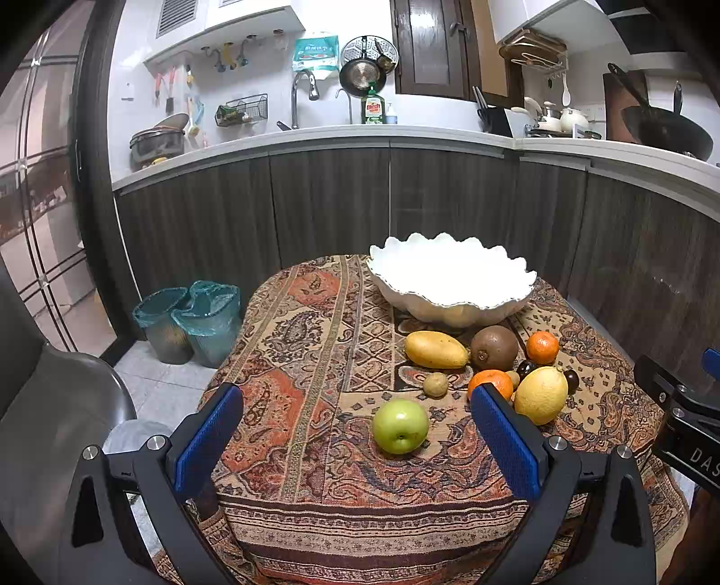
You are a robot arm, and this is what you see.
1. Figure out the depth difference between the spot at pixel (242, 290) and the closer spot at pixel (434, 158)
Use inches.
Approximately 11.3 in
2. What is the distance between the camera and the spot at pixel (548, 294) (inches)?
Approximately 17.8 in
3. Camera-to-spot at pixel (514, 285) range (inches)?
Approximately 16.3 in
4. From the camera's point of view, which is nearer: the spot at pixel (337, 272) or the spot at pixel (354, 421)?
The spot at pixel (354, 421)
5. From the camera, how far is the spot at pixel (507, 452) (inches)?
Approximately 2.8 in
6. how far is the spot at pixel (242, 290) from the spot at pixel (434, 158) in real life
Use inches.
Approximately 34.4 in
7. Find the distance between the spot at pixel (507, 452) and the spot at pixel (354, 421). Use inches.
Approximately 7.6 in
